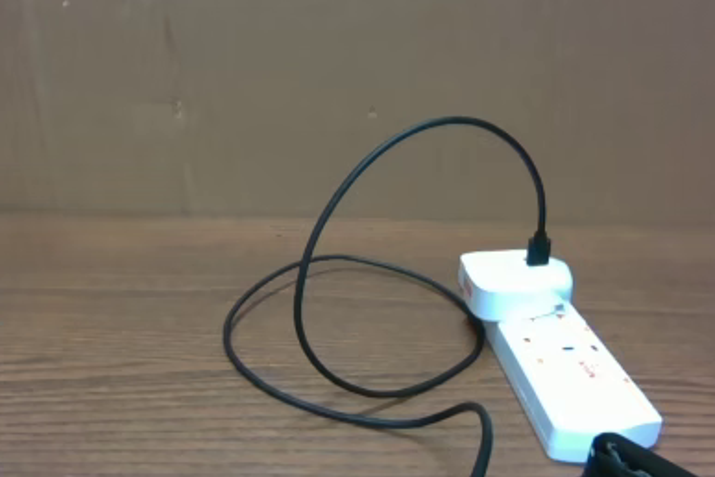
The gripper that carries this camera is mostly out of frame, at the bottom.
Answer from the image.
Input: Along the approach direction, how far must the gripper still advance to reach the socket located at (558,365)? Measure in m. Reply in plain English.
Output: The axial distance from the jaws to the socket located at (558,365) is 0.225 m.
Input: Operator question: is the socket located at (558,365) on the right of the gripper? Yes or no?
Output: Yes.
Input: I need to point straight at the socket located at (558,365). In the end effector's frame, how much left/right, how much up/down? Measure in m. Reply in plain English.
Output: To line the gripper up with the socket located at (558,365) in its own frame, it should move 0.157 m to the right and 0.145 m down.
